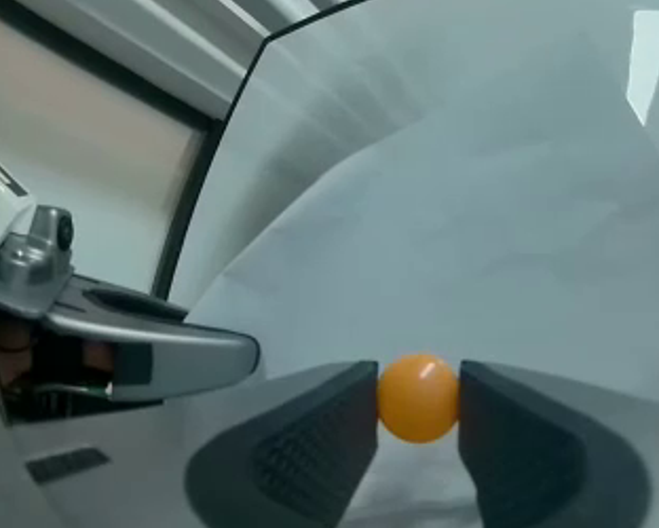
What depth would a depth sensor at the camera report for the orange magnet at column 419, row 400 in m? 0.109 metres
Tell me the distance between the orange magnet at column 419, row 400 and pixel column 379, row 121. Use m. 0.291 metres
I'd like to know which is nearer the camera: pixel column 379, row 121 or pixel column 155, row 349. pixel column 155, row 349
